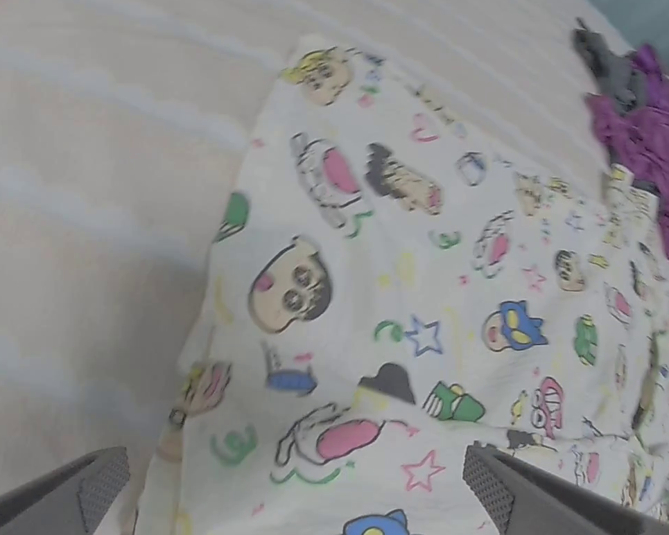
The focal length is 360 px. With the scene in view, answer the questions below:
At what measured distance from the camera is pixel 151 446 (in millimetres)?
135

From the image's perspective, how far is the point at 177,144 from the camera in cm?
18.5

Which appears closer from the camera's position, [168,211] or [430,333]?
[168,211]

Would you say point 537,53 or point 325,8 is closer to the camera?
point 325,8

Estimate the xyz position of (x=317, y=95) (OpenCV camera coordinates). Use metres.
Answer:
(-0.010, -0.117, 0.233)

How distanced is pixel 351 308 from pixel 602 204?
14.51 inches

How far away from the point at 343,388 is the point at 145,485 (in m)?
0.10

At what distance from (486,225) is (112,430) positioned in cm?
27.0

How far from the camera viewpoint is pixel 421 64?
301mm

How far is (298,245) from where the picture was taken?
18.1 centimetres

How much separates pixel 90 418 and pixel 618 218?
531 mm

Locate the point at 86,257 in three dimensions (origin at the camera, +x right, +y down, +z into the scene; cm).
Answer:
(-11.7, -0.6, 14.7)

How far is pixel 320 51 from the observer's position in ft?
0.82

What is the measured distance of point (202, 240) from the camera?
0.18 meters

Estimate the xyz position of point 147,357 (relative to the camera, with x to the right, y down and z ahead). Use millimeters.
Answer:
(-84, 41, 147)

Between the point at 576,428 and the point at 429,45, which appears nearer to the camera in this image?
the point at 576,428

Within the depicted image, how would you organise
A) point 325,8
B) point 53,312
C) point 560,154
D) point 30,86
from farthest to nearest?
point 560,154
point 325,8
point 30,86
point 53,312

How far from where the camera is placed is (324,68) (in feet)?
0.80

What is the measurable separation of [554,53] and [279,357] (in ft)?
2.07

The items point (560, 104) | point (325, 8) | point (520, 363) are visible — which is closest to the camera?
point (520, 363)

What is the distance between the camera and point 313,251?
0.604 ft

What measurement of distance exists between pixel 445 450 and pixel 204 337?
14.7 centimetres

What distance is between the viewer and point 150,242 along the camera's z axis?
16.4 cm
